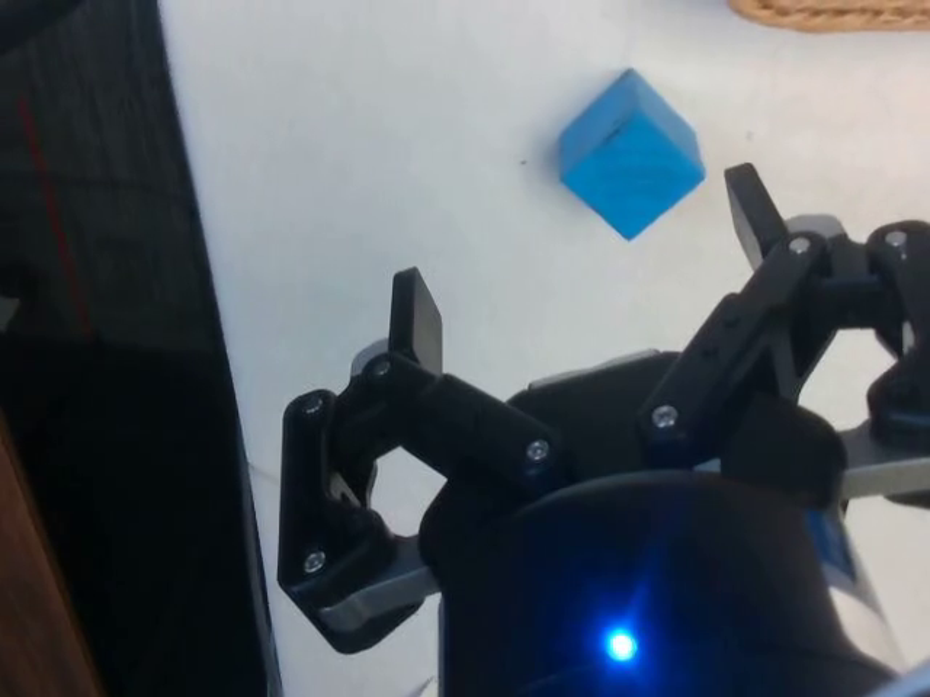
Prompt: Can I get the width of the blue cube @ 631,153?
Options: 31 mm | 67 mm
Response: 67 mm

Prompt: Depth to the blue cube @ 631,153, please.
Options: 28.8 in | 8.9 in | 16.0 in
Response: 16.0 in

